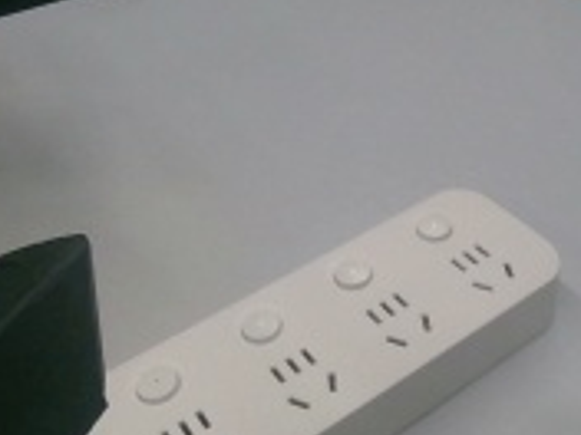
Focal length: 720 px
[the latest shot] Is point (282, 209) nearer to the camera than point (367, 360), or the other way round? point (367, 360)
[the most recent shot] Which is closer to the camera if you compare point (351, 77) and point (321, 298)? point (321, 298)
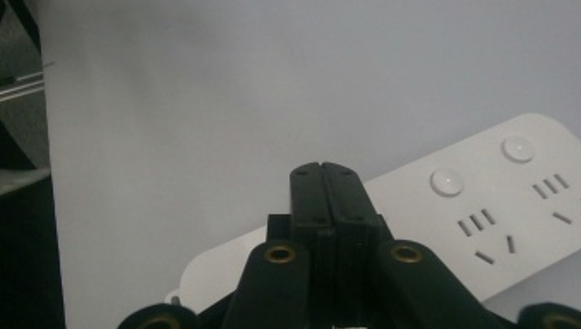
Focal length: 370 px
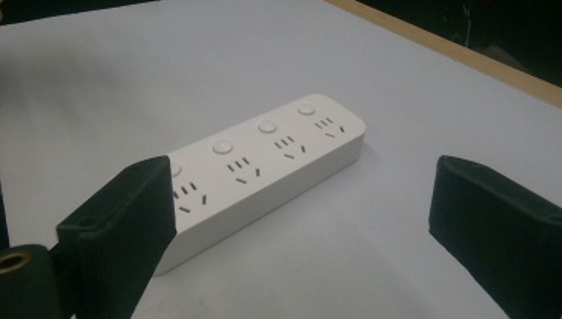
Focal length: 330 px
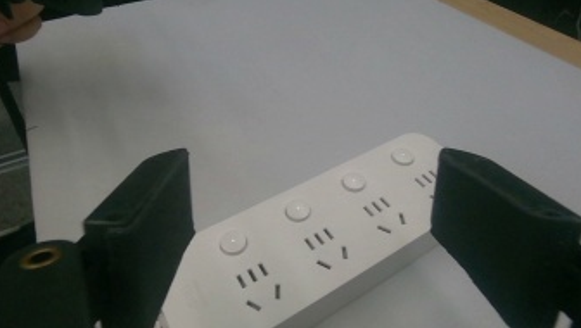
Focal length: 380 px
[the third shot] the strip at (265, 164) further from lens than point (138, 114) No
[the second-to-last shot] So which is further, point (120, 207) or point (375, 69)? point (375, 69)
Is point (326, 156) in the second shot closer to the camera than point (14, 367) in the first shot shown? No
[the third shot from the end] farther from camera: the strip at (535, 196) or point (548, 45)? point (548, 45)
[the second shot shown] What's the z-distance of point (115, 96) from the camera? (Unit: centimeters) 25.1
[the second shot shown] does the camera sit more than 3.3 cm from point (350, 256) Yes
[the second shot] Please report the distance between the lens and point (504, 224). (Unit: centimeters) 16.7
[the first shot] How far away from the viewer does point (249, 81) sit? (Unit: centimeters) 47.0
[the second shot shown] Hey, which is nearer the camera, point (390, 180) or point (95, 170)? point (390, 180)
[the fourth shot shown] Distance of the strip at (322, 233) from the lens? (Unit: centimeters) 21.6
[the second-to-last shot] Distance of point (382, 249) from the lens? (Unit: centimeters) 23.2
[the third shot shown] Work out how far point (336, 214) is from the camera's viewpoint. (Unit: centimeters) 25.1
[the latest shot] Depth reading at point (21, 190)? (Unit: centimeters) 112.8
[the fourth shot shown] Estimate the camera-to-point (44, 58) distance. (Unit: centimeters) 39.1
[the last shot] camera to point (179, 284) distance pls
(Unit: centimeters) 19.3
